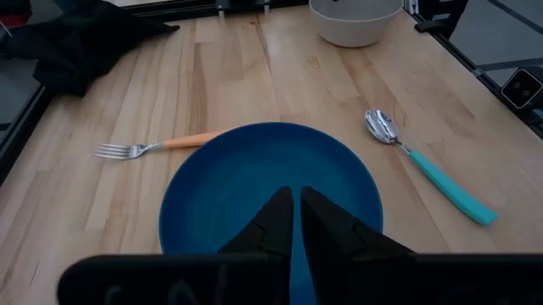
If the camera swivels sideways, in which direction, left or right, does the teal-handled spoon at [382, 126] get centred before it is lost?
Right.
For an arm entering from the left edge of the camera's view, which of the teal-handled spoon at [382, 126] or the fork at [108, 151] is first in line?
The fork.
